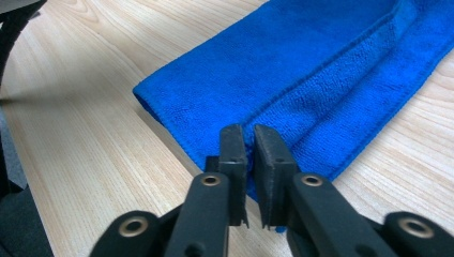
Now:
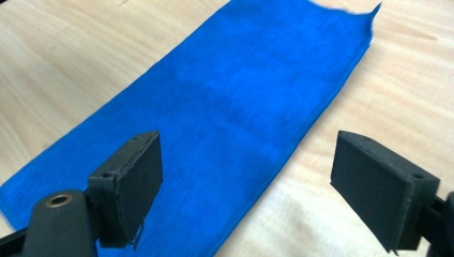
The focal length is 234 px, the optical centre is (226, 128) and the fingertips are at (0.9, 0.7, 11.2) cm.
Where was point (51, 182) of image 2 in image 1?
[182, 84]
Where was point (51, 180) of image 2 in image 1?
[182, 82]
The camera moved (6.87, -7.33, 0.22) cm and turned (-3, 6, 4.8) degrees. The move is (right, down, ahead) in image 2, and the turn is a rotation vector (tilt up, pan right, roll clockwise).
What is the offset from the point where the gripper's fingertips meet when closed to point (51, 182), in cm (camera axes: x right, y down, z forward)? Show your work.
Same point in image 1: (182, 84)
Lens distortion: small
With the camera's turn undone = (182, 84) rotated by (3, -6, -4.8) degrees = (151, 75)
Parallax in y = 75 - 182 = -107 px
Pixels from centre = 75 - 128 = -53 px
Depth = (focal length * move down - pixels from centre * move ahead) / parallax = (234 * (-7.33) - (-53) * 0.22) / (-107) = (-1715.22 - (-11.66)) / (-107) = -1703.56 / (-107) = 15.9 cm
Right of the camera: about -12.0 cm
Down from the camera: about 3.8 cm
Offset = (right, down, depth) - fingertips = (-12.0, 3.8, 15.9) - (0.9, 0.7, 11.2) = (-12.9, 3.1, 4.7) cm
Between the fingers? no
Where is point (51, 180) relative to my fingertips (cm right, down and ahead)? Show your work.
Same point in image 1: (182, 82)
Lens distortion: small
With the camera's turn undone = (182, 82) rotated by (3, -6, -4.8) degrees = (151, 73)
Parallax in y = 73 - 180 = -107 px
Pixels from centre = 73 - 128 = -55 px
Depth = (focal length * move down - pixels from centre * move ahead) / parallax = (234 * (-7.33) - (-55) * 0.22) / (-107) = (-1715.22 - (-12.1)) / (-107) = -1703.12 / (-107) = 15.9 cm
Right of the camera = (x - centre x) * depth / focal length = (51 - 226) * 15.9 / 234 = -11.9 cm
Down from the camera = (y - centre y) * depth / focal length = (180 - 128) * 15.9 / 234 = 3.5 cm
Offset = (right, down, depth) - fingertips = (-11.9, 3.5, 15.9) - (0.9, 0.7, 11.2) = (-12.8, 2.8, 4.7) cm
Between the fingers? no
